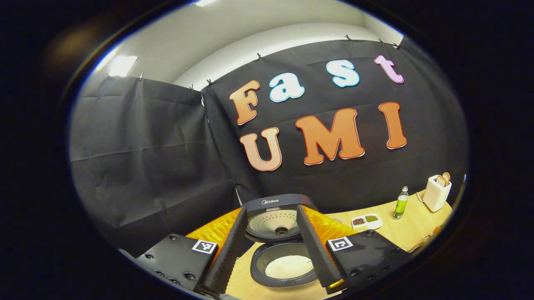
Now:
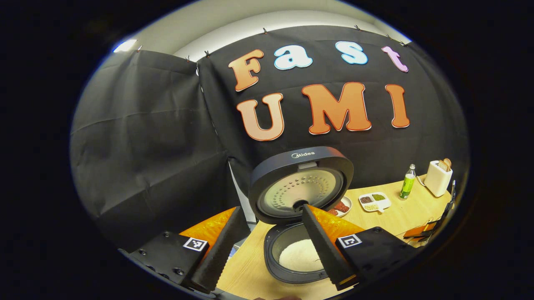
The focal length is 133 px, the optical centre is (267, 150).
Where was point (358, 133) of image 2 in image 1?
[352, 160]
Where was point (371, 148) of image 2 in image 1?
[366, 172]
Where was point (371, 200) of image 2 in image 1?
[363, 221]
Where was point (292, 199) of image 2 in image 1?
[273, 226]
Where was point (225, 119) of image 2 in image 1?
[231, 150]
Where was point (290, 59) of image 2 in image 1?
[284, 89]
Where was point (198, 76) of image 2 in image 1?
[204, 107]
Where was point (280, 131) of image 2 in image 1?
[279, 162]
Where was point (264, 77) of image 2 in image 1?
[262, 111]
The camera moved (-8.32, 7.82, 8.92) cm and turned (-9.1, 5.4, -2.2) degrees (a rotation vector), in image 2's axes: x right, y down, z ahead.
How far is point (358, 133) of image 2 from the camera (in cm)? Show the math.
Same point in image 1: (352, 160)
Lens distortion: too large to triangulate
Depth: about 58.8 cm
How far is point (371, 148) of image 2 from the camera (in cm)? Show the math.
Same point in image 1: (366, 172)
Lens distortion: too large to triangulate
Depth: about 58.2 cm
